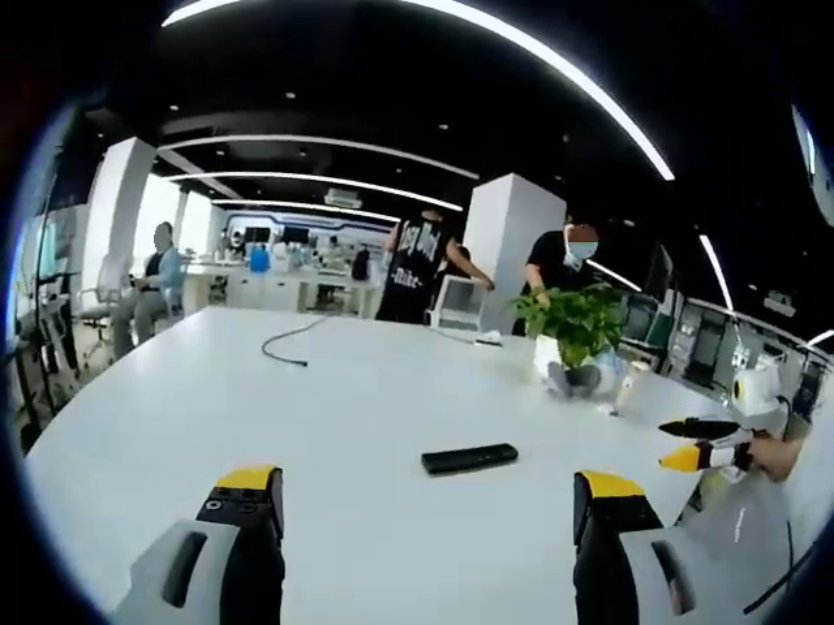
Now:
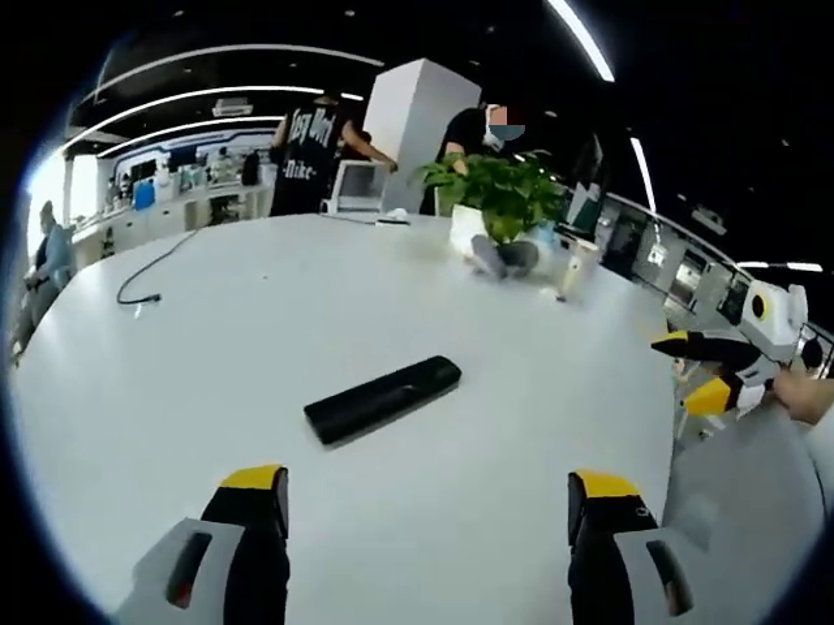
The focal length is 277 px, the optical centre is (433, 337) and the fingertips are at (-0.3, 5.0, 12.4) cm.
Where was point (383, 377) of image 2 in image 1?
[468, 449]
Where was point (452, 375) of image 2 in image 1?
[511, 455]
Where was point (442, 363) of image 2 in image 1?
[507, 448]
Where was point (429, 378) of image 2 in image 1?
[496, 454]
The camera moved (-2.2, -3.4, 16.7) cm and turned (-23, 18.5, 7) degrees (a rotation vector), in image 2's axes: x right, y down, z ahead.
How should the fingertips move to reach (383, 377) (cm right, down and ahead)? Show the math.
Same point in image 1: (468, 449)
Lens distortion: too large to triangulate
Depth ~ 24.6 cm
Right of the camera ~ -4.5 cm
Down from the camera ~ 3.7 cm
Offset = (right, down, depth) - fingertips = (-4.5, 3.7, 24.6) - (-0.3, 5.0, 12.4) = (-4.2, -1.3, 12.2) cm
Is that point where the fingertips would close? no
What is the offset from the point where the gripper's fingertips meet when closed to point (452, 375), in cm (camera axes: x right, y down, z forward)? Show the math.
Same point in image 1: (511, 455)
Lens distortion: too large to triangulate
Depth ~ 27.0 cm
Right of the camera = (x - centre x) * depth / focal length = (452 - 433) * 27.0 / 277 = 1.9 cm
Down from the camera = (y - centre y) * depth / focal length = (375 - 337) * 27.0 / 277 = 3.7 cm
Offset = (right, down, depth) - fingertips = (1.9, 3.7, 27.0) - (-0.3, 5.0, 12.4) = (2.2, -1.3, 14.6) cm
Is that point where the fingertips would close? no
